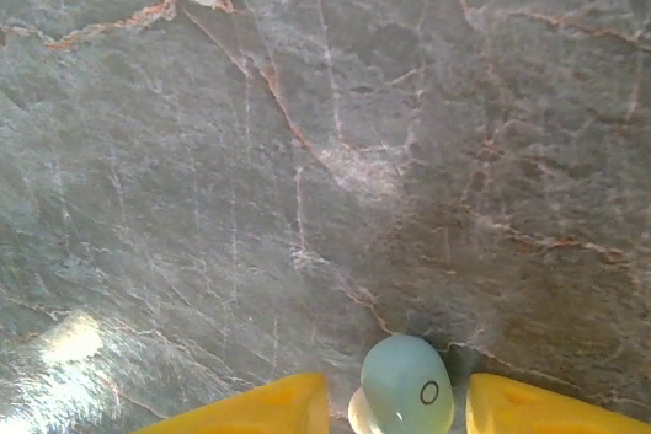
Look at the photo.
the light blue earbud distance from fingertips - 1.1 cm
